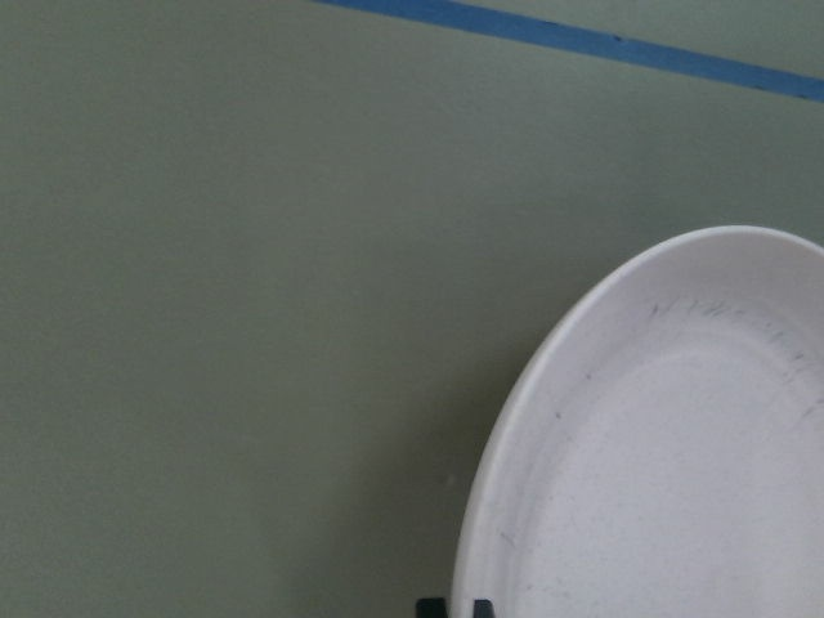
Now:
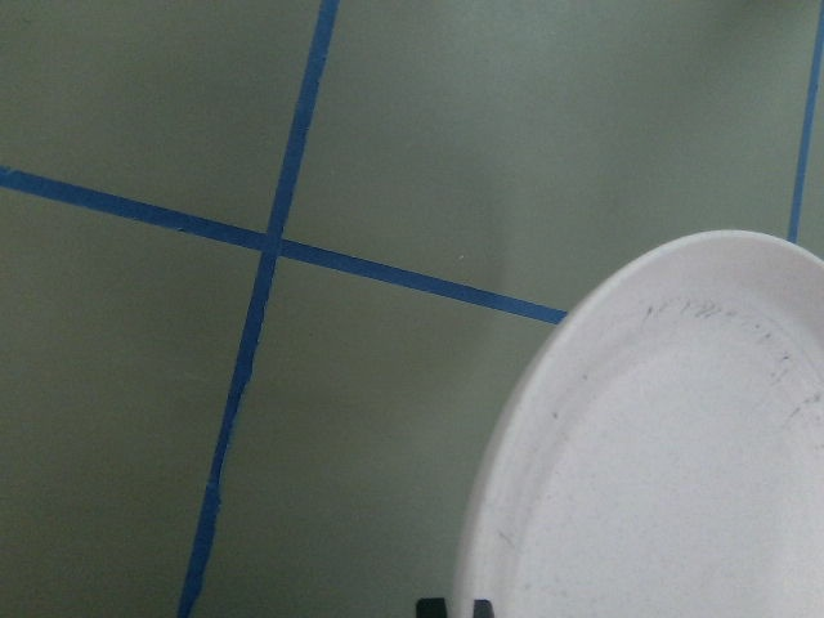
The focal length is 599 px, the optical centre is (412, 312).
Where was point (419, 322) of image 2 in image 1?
out of view
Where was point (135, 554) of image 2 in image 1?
out of view
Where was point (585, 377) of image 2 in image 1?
moved
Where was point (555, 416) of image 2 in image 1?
moved
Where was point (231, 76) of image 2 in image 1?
out of view
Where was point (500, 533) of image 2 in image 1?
moved
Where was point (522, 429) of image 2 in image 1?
moved
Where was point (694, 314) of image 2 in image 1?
moved
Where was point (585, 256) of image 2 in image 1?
out of view
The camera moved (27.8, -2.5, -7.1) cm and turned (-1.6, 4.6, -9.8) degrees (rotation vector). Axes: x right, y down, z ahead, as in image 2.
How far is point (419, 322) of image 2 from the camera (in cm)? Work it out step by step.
In image 1: out of view, so can't triangulate
Estimated depth ≈ 36.7 cm
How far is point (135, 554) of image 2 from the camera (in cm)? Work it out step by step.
In image 1: out of view, so can't triangulate
Estimated depth ≈ 31.4 cm
